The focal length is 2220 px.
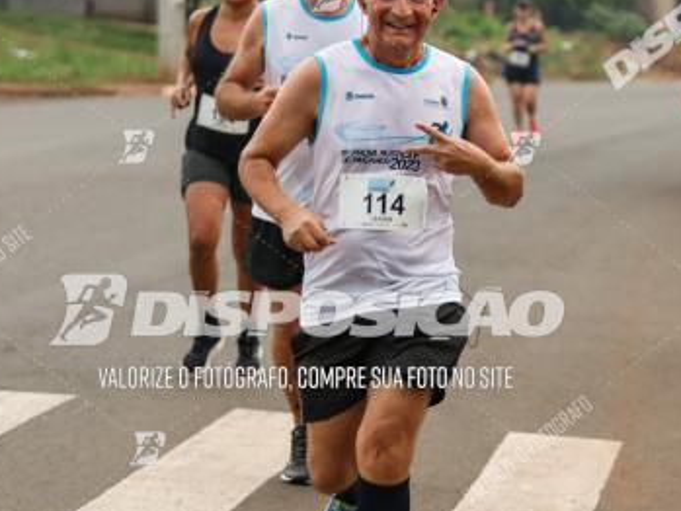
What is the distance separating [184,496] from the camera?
27.7ft

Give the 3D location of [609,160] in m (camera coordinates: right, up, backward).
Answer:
(3.09, 1.09, -25.65)

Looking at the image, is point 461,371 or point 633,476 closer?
point 633,476

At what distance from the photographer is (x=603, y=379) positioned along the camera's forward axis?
37.8 feet

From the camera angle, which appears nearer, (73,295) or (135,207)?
(73,295)

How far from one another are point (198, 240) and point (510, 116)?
919 inches

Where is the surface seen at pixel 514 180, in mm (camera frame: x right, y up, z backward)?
(497, 215, -6384)

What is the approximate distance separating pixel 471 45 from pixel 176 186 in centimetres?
3712

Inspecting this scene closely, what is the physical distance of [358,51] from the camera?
21.1 ft

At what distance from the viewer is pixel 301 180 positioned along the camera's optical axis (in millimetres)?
7998

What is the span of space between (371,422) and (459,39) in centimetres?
5112

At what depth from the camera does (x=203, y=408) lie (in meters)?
10.4

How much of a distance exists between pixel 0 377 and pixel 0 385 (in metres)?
0.22

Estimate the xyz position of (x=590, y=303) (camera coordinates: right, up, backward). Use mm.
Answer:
(1592, -305, -14187)

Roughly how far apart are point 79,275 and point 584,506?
642 centimetres

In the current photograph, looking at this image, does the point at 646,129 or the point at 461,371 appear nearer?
the point at 461,371

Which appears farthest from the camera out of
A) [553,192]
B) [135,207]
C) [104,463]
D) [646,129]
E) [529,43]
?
[646,129]

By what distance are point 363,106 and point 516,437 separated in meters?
3.81

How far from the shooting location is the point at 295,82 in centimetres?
641

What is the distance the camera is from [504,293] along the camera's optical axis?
47.7ft

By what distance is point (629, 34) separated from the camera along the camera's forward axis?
69.5 metres

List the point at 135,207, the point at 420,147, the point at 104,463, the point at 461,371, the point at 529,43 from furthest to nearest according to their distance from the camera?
the point at 529,43, the point at 135,207, the point at 461,371, the point at 104,463, the point at 420,147

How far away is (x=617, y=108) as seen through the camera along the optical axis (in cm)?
3813
